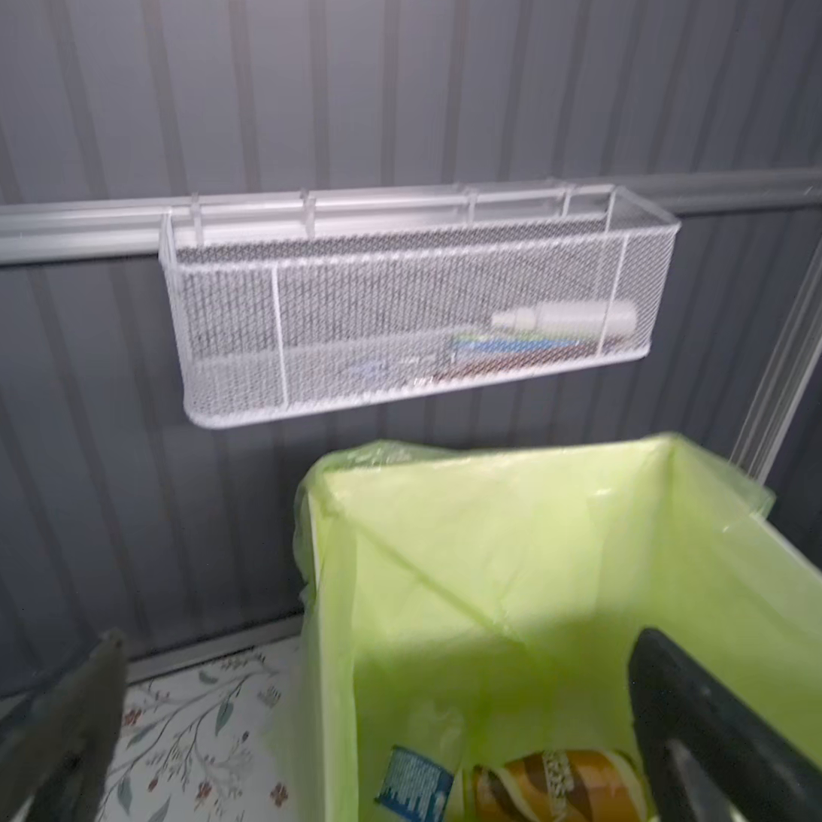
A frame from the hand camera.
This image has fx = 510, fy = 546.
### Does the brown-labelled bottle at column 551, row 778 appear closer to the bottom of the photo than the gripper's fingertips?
Yes.

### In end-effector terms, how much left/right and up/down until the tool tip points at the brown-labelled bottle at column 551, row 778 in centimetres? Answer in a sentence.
You point straight at the brown-labelled bottle at column 551, row 778 after moving 15.0 cm right and 38.5 cm down.

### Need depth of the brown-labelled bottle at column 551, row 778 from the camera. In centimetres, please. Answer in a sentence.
Seen from the camera, the brown-labelled bottle at column 551, row 778 lies at a depth of 42.2 cm.

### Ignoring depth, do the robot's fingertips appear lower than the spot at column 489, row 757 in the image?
No.

